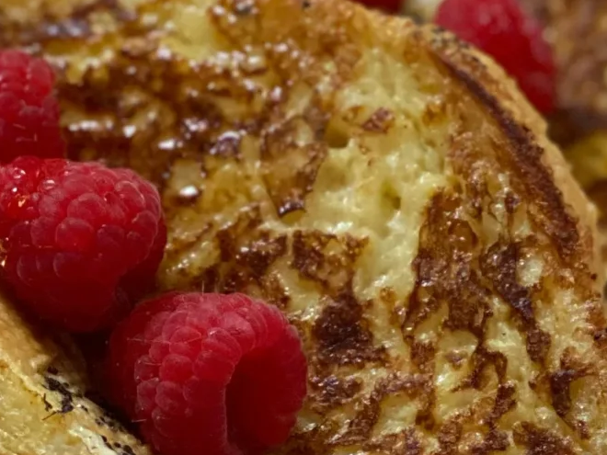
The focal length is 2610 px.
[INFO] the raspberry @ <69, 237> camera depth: 10.8 in.
